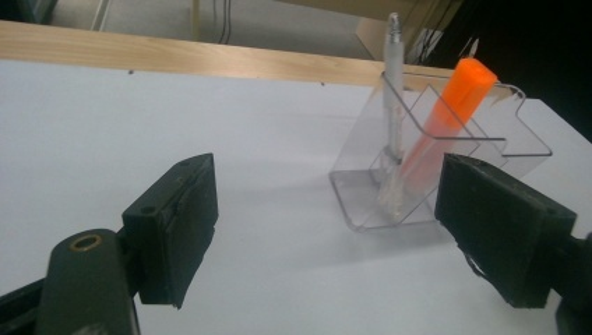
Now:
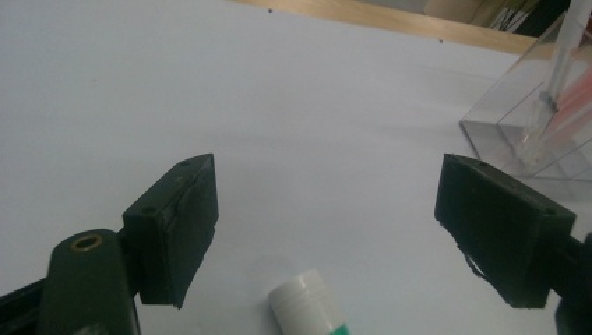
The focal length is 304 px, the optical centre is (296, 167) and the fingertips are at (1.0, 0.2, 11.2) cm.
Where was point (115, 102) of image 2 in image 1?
out of view
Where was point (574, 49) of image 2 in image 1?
[399, 108]
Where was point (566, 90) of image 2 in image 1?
[403, 143]
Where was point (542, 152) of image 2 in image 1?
[401, 201]
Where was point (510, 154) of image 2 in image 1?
[374, 205]
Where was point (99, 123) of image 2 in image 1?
out of view
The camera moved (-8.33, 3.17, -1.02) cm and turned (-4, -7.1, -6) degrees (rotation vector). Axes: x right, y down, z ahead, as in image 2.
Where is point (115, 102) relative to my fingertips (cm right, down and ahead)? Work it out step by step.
Same point in image 1: out of view, so can't triangulate
Depth by eye ≈ 19.1 cm
Right of the camera = (x - centre x) · depth / focal length = (115 - 296) · 19.1 / 304 = -11.4 cm
Down from the camera = (y - centre y) · depth / focal length = (102 - 167) · 19.1 / 304 = -4.1 cm
Offset = (right, down, depth) - fingertips = (-11.4, -4.1, 19.1) - (1.0, 0.2, 11.2) = (-12.4, -4.3, 7.9) cm
Between the fingers? no
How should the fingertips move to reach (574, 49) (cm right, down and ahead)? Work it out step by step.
Same point in image 1: (399, 108)
Lens distortion: small
Without the rotation = (399, 108) rotated by (4, 7.1, 6) degrees = (452, 96)
Shift in x = 452 - 574 = -122 px
Pixels from centre = 452 - 296 = 156 px
Depth = (focal length · move right - pixels from centre · move ahead) / shift = (304 · (-8.33) - 156 · (-1.02)) / (-122) = (-2532.32 - (-159.12)) / (-122) = -2373.2 / (-122) = 19.5 cm
Right of the camera ≈ 18.0 cm
Down from the camera ≈ -7.6 cm
Offset = (right, down, depth) - fingertips = (18.0, -7.6, 19.5) - (1.0, 0.2, 11.2) = (17.0, -7.8, 8.3) cm
Between the fingers? no
